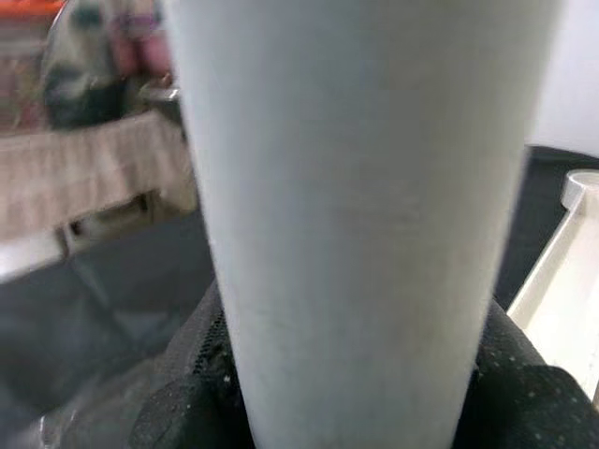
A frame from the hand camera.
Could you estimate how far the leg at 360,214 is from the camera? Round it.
5 cm
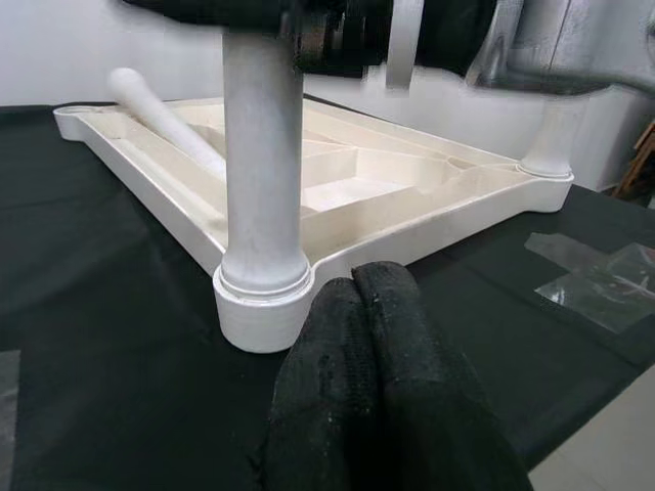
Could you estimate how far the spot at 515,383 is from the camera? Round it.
24 cm
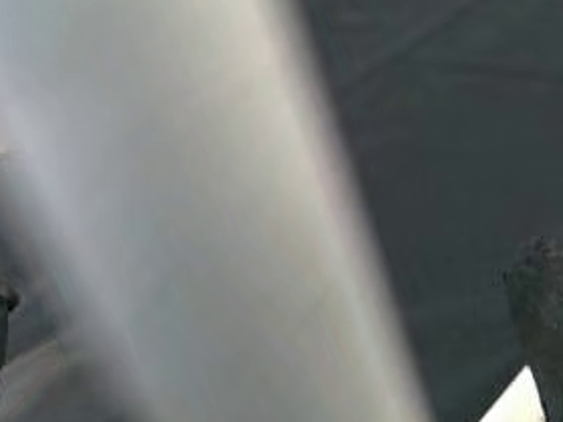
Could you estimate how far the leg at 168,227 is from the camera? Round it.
10 cm
